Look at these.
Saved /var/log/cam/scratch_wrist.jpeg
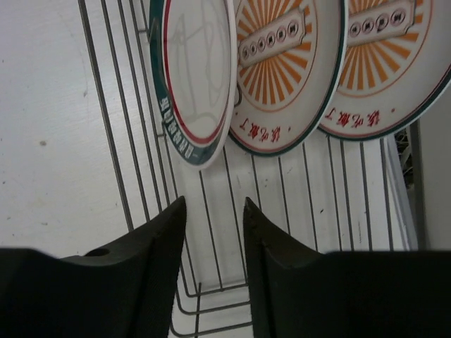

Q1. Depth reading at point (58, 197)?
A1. approx. 318 millimeters

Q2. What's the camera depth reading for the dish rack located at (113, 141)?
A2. approx. 315 millimeters

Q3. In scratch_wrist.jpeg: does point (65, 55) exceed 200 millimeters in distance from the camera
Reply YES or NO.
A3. YES

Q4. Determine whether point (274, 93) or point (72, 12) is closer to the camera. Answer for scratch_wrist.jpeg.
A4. point (274, 93)

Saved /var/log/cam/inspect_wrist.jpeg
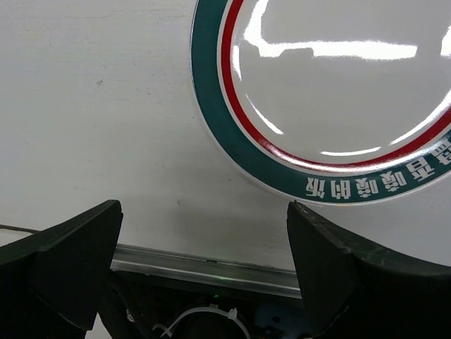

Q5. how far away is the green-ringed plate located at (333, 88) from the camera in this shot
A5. approx. 182 millimeters

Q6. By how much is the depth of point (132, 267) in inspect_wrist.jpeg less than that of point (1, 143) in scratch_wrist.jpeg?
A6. 52 millimeters

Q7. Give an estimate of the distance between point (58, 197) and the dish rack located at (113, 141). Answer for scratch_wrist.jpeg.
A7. approx. 92 millimeters

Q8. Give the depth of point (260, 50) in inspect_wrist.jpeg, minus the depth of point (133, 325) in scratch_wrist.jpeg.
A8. 111 millimeters

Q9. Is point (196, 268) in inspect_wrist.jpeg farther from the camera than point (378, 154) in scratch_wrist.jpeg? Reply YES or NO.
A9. NO

